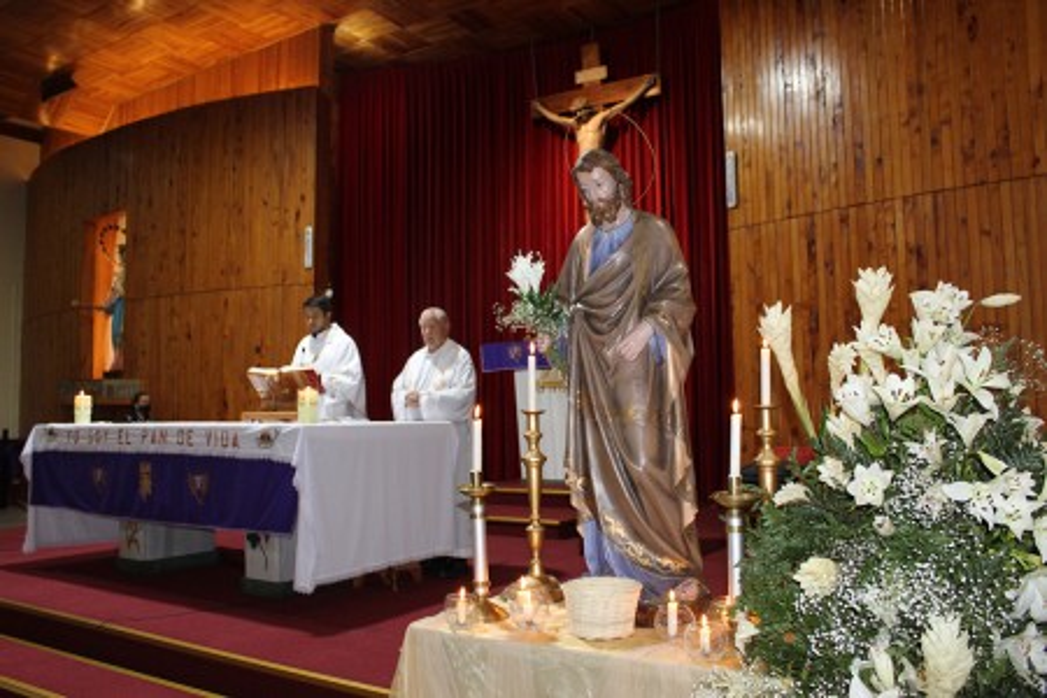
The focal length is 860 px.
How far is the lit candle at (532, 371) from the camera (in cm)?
238.2
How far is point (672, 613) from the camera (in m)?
1.945
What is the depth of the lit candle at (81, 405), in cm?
575.4
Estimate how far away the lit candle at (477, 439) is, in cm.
221.5
